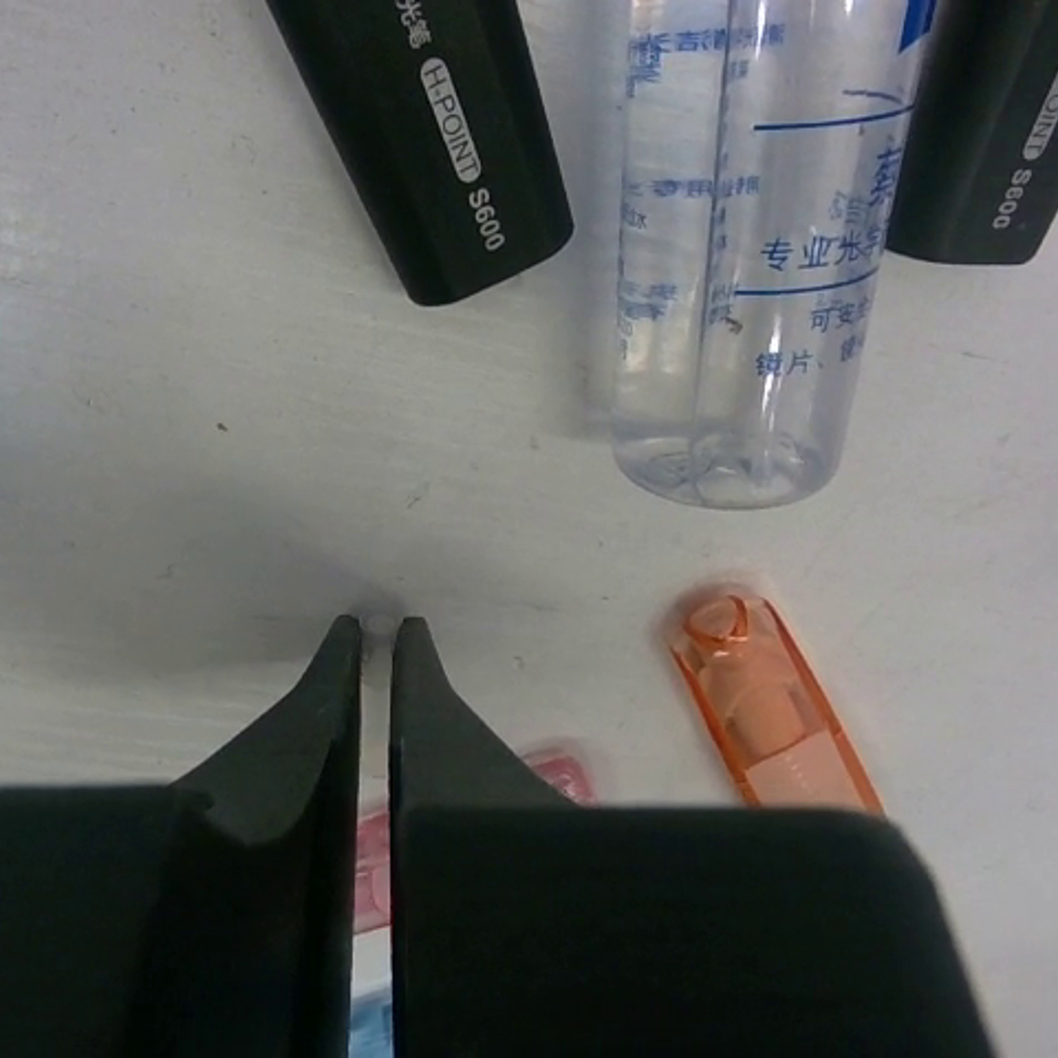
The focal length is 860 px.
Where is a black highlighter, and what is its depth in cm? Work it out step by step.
Location: (419, 133)
Opposite edges: (343, 161), (534, 70)
Size in the image = √((534 - 343)² + (161 - 70)²) = 212 px
True size ≈ 2.5 cm
Depth = focal length · true size / size in the image = 860 · 2.5 / 212 = 10.1 cm
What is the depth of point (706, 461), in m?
0.115
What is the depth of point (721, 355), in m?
0.108
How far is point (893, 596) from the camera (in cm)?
16.8
